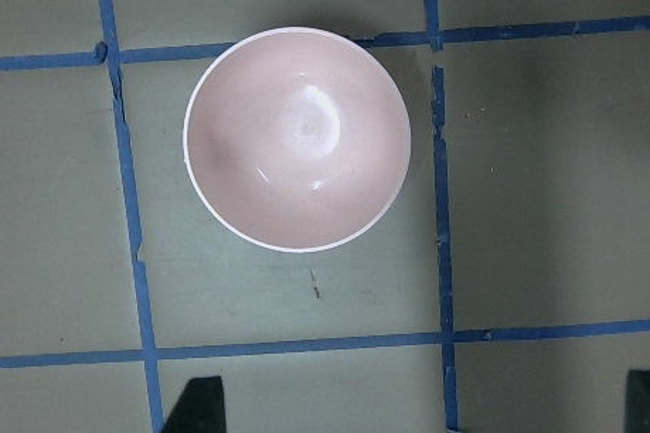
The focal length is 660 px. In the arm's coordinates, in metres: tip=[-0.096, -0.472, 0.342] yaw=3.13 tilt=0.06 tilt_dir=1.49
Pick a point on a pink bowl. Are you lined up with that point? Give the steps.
Pink bowl: pixel (298, 122)
Going straight down, the gripper lands at: (389, 169)
Offset right in the picture ~ -0.066 m
Offset up in the picture ~ 0.029 m
Picture right, in the arm's axes = (cos(yaw), sin(yaw)) = (cos(3.13), sin(3.13)) = (-1.000, 0.012)
Picture up, in the arm's axes = (-sin(yaw), cos(yaw)) = (-0.012, -1.000)
Move = offset right * picture right + offset up * picture up = -0.066 * (-1.000, 0.012) + 0.029 * (-0.012, -1.000) = (0.066, -0.030) m
Goal = tip + move = (-0.096, -0.472) + (0.066, -0.030) = (-0.030, -0.502) m
Distance to move = sqrt(0.066**2 + (-0.030)**2) = 0.072 m
Lined up (within 0.02 m)? 0.072 >= 0.02, so no
